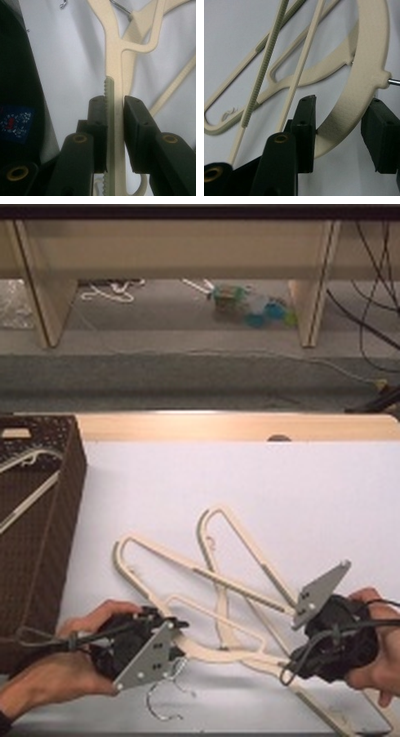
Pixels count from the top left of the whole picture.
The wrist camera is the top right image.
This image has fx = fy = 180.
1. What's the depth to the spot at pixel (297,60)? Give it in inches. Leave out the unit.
7.7
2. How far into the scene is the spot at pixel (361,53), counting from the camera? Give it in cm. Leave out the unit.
7.8
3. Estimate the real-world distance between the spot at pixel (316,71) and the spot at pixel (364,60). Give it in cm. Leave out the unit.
9.5
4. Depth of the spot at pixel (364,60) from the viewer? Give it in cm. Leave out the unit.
7.7
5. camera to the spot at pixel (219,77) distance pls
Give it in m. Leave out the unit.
0.296
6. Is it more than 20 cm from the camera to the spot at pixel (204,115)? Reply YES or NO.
YES
